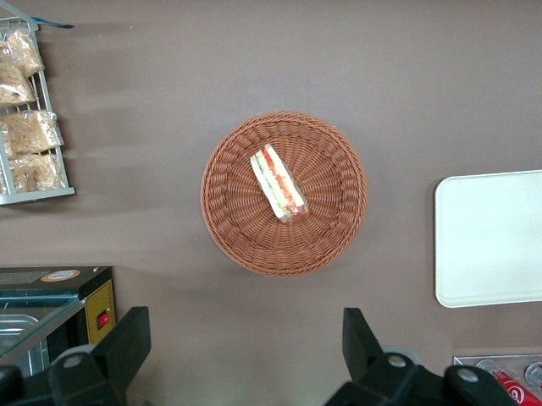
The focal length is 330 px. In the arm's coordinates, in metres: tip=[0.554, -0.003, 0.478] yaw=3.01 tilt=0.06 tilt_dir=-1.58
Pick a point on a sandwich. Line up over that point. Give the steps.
Sandwich: at (279, 183)
Spot straight below the gripper: (267, 208)
Error right in the picture ≈ 0.021 m
Error up in the picture ≈ 0.049 m
Picture right, in the arm's axes = (cos(yaw), sin(yaw)) = (cos(3.01), sin(3.01)) = (-0.991, 0.131)
Picture up, in the arm's axes = (-sin(yaw), cos(yaw)) = (-0.131, -0.991)
Move = error right * picture right + error up * picture up = 0.021 * (-0.991, 0.131) + 0.049 * (-0.131, -0.991) = (-0.027, -0.046) m
Goal = tip + move = (0.554, -0.003) + (-0.027, -0.046) = (0.527, -0.049) m
Distance to move = sqrt((-0.027)^2 + (-0.046)^2) = 0.053 m
Lined up before moving (within 0.02 m)? 0.053 >= 0.02, so no
